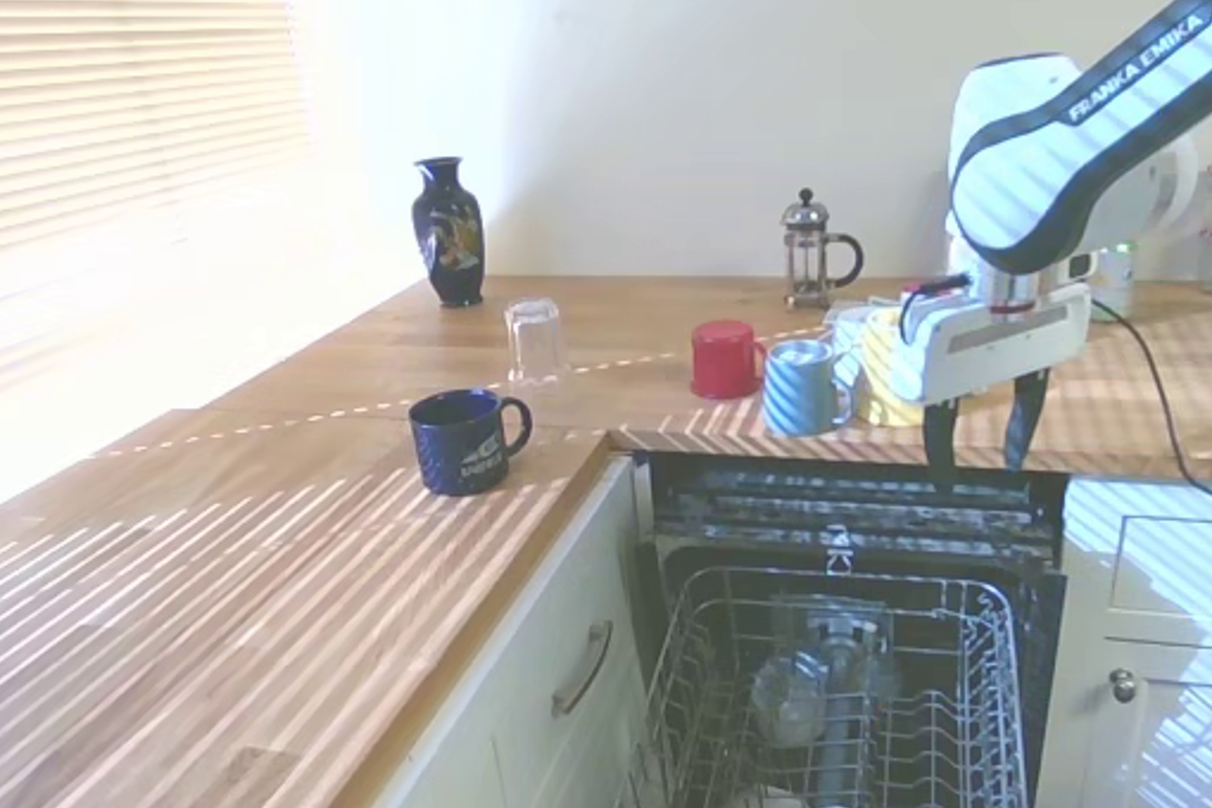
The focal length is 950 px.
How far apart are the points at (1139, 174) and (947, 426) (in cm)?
25.0
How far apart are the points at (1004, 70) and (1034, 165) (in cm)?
14.2
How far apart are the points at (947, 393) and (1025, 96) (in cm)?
23.0
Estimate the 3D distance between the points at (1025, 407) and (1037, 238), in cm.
27.1
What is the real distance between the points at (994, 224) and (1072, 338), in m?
0.261
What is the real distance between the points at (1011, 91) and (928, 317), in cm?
17.2
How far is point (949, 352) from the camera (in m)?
0.746
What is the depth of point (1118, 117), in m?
0.539
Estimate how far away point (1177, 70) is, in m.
0.512
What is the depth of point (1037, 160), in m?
0.578
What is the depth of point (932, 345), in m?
0.734
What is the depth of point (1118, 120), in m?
0.540
